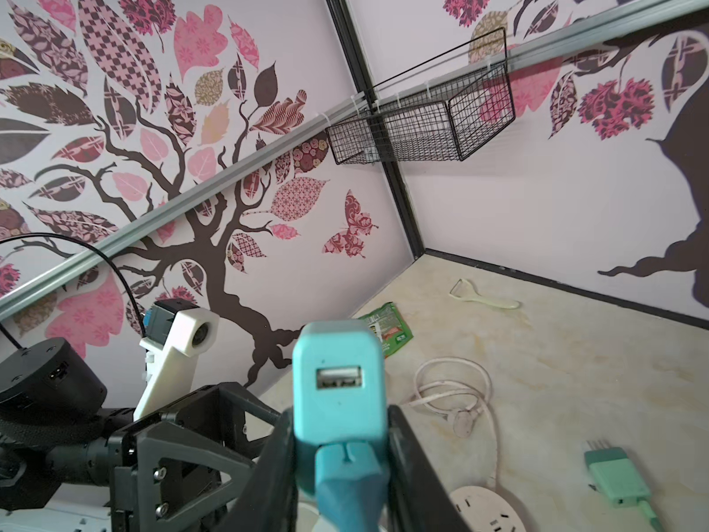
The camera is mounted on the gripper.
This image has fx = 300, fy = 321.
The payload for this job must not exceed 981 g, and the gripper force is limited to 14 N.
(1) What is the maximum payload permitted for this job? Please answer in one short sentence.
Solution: The maximum permitted payload is 981 g.
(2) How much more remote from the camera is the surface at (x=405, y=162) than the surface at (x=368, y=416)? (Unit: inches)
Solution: 29.2 inches
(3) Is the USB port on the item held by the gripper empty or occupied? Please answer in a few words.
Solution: The port is empty.
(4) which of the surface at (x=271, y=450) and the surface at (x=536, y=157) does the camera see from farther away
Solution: the surface at (x=536, y=157)
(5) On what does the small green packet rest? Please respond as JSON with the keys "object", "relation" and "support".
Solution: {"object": "green packet", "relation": "on", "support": "table"}
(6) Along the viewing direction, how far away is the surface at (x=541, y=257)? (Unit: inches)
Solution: 26.0 inches
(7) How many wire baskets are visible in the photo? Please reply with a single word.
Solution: One
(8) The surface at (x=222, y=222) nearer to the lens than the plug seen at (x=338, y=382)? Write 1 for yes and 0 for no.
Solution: 0
